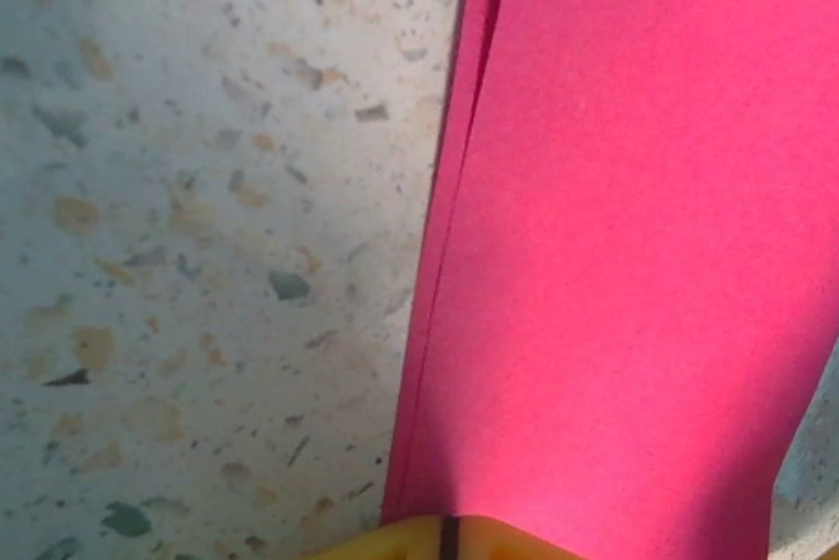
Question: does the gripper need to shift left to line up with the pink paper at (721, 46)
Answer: no

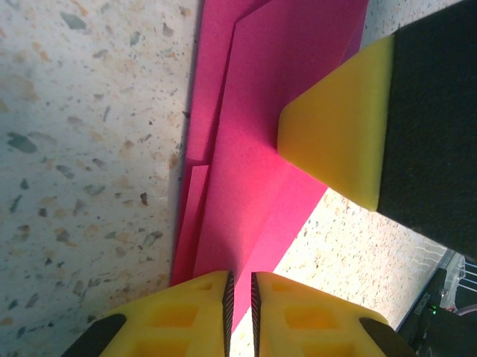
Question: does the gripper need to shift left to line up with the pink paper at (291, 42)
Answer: no

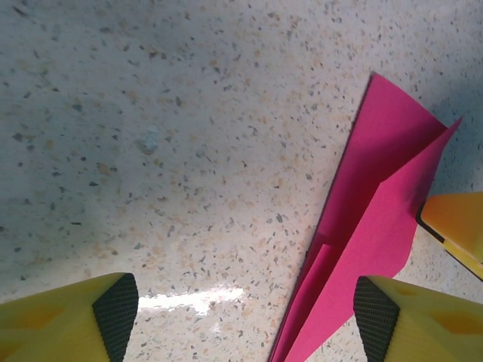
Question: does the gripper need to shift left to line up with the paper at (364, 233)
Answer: no

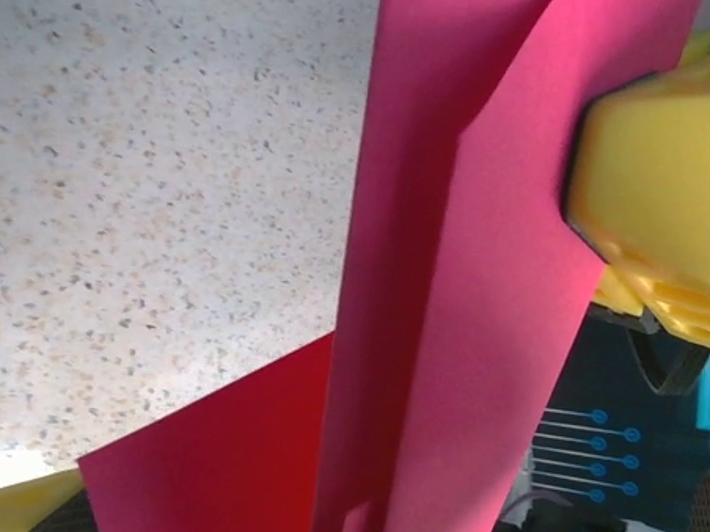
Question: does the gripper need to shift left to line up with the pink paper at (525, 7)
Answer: no

